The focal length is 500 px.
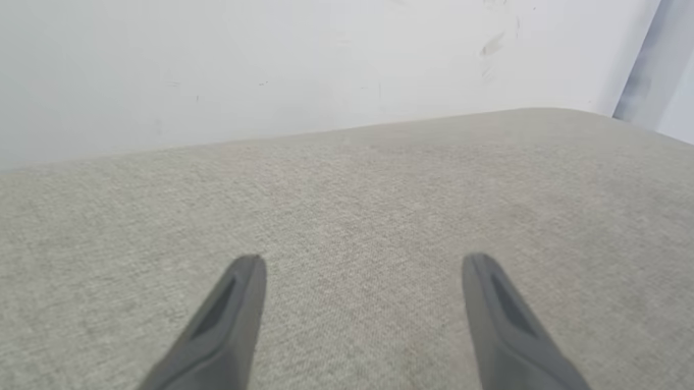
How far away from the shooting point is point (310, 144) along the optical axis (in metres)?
0.330

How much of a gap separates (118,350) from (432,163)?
0.212m

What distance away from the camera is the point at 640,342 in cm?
16.3

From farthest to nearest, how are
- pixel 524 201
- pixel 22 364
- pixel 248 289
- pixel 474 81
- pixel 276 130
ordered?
pixel 474 81 > pixel 276 130 > pixel 524 201 > pixel 22 364 > pixel 248 289

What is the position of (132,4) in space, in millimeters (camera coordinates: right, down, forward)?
(-173, -155, 426)

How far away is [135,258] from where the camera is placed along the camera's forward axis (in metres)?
0.179

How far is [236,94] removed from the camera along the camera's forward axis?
0.516m

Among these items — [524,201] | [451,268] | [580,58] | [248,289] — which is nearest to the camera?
[248,289]

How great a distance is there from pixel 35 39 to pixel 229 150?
207 millimetres

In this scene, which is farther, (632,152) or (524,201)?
(632,152)

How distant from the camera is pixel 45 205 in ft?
0.702

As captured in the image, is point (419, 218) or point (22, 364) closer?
point (22, 364)

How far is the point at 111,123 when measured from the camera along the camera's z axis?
1.490 feet

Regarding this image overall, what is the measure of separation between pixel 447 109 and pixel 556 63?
0.874 feet

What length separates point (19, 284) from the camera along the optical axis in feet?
0.524

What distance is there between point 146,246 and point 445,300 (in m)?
0.110

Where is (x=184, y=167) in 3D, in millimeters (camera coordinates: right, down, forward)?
(-85, -15, 272)

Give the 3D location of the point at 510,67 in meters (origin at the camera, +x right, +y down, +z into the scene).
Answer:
(0.253, -0.198, 0.772)

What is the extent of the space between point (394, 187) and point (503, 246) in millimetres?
70

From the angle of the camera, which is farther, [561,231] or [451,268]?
[561,231]

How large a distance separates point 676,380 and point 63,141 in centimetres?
46.1

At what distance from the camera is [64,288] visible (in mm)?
159

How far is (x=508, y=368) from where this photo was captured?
0.239 ft
